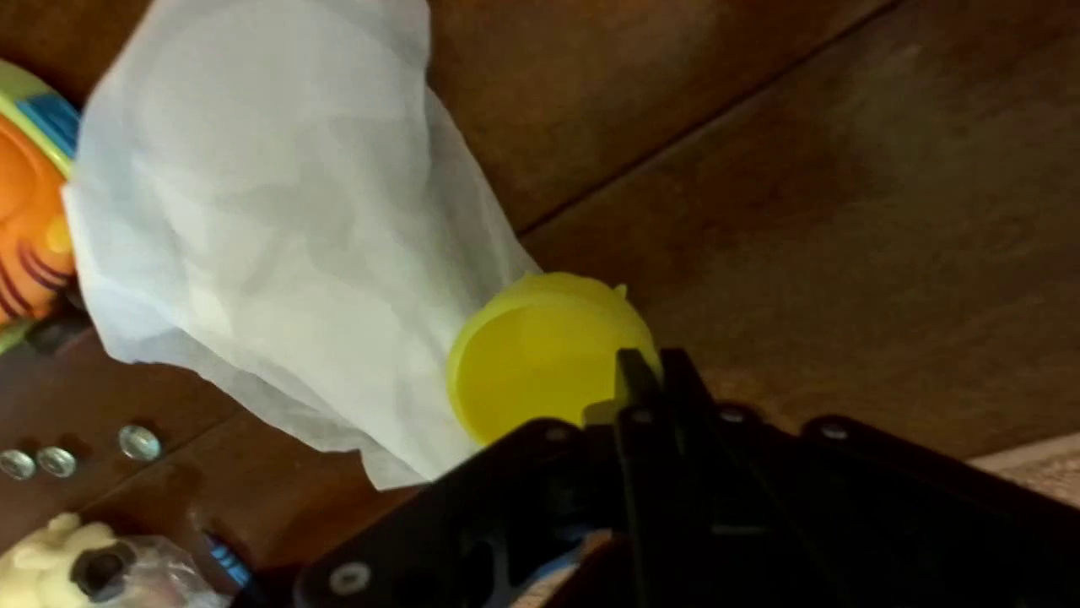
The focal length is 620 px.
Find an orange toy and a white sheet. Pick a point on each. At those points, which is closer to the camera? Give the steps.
Orange toy: at (29, 220), depth: about 19.3 cm
White sheet: at (296, 227), depth: about 16.6 cm
Compare the depths: 16.6 < 19.3
Answer: white sheet
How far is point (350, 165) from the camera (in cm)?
15.7
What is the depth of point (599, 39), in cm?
16.8
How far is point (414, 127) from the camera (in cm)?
15.4
